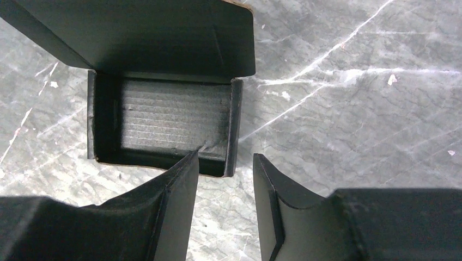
Prompt: Is the gripper pointing at the box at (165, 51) tightly enough, meaning within 0.04 meters? True or false?
Response: False

Prompt: How far ahead along the tool axis is the box from the TCP? Answer in m. Digits only.
Response: 0.060

